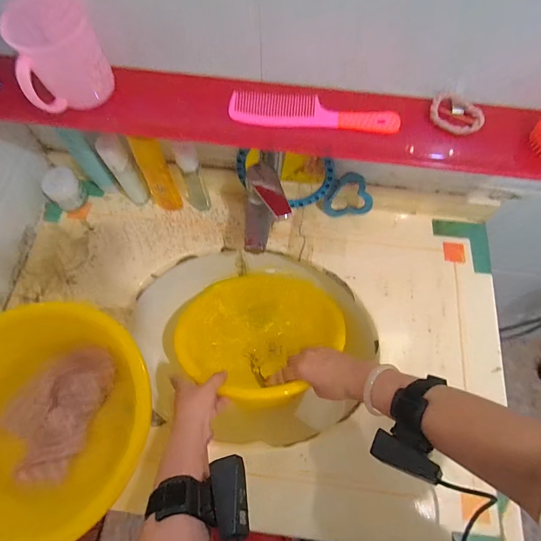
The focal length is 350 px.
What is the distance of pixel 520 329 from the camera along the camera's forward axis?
110.0 centimetres

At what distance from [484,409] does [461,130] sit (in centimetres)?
30.4

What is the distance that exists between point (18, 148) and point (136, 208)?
0.660 ft

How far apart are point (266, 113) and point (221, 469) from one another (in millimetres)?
401

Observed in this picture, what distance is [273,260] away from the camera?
69.3 cm

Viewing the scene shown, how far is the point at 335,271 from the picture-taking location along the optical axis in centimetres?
60.0

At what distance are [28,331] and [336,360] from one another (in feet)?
1.428

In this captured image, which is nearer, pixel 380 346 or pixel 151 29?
pixel 151 29

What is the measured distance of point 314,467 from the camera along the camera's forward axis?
19.16 inches

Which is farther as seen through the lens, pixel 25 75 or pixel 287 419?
pixel 287 419

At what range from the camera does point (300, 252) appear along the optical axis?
61.5cm

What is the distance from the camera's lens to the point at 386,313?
572 millimetres

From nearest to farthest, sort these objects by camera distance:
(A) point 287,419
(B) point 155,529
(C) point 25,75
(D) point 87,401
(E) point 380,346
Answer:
(B) point 155,529, (C) point 25,75, (D) point 87,401, (E) point 380,346, (A) point 287,419

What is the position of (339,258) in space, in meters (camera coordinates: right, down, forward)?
(0.120, -0.021, 0.608)

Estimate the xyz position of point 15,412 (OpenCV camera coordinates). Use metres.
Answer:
(-0.350, 0.195, 0.479)

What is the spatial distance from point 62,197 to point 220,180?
0.906 feet

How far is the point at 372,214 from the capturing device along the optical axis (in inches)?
25.26

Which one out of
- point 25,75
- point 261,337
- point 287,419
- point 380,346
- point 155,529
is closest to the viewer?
point 155,529

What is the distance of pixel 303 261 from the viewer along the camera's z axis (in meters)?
0.616

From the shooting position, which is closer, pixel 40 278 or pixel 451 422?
pixel 451 422

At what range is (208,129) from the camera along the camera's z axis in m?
0.416

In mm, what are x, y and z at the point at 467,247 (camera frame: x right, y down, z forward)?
(347, -40, 614)

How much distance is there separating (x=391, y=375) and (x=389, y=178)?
341 mm
